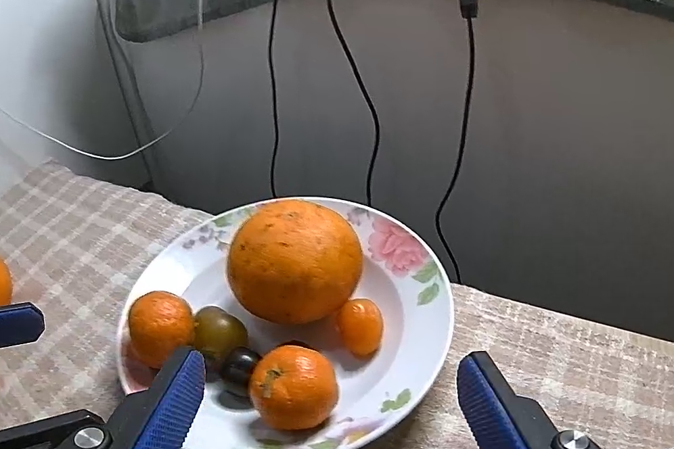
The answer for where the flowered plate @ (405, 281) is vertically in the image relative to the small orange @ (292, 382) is up.
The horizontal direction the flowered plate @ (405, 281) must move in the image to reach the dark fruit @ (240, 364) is left.
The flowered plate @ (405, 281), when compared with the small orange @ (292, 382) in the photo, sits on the right.
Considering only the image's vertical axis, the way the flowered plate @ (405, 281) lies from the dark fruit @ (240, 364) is up.
